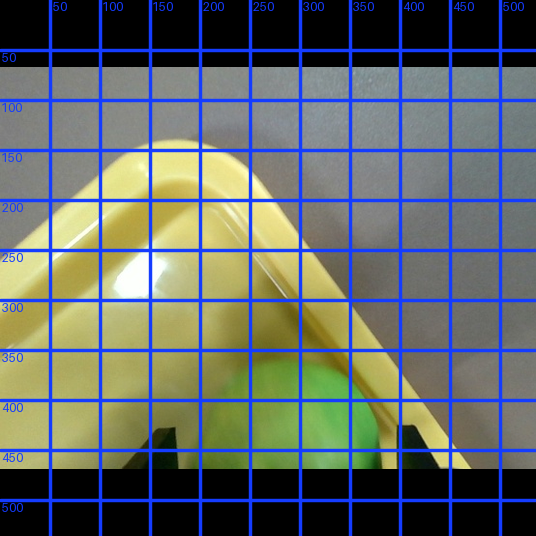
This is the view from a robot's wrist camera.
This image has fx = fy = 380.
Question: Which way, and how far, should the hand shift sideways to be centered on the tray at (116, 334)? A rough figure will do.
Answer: Left 80 millimetres

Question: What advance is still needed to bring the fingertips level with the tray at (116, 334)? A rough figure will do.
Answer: 16 millimetres

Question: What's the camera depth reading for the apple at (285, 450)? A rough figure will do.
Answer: 126 millimetres

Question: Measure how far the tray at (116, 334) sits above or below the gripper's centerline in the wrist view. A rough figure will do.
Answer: Up 41 millimetres

